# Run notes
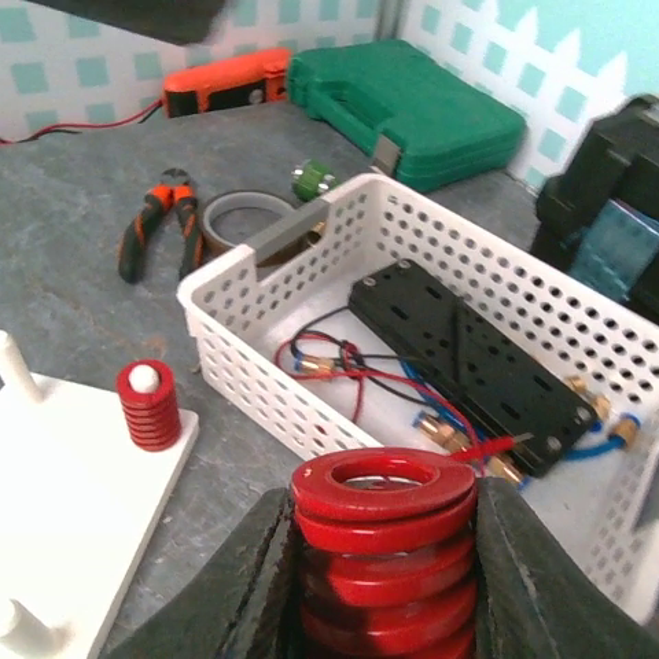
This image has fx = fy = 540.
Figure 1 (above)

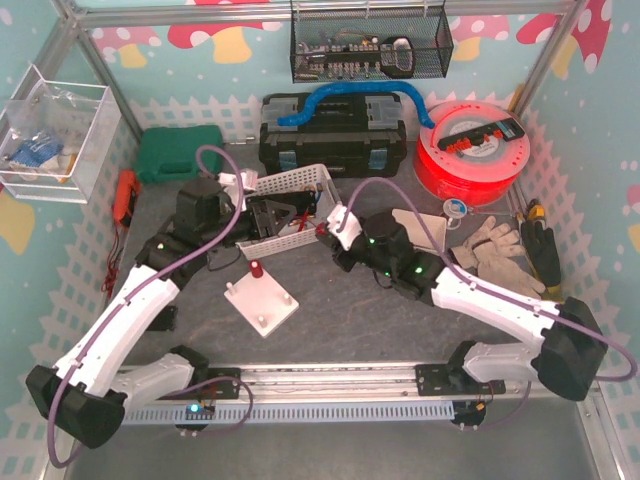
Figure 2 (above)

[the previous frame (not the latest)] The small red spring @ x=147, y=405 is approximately 1 inch in width.
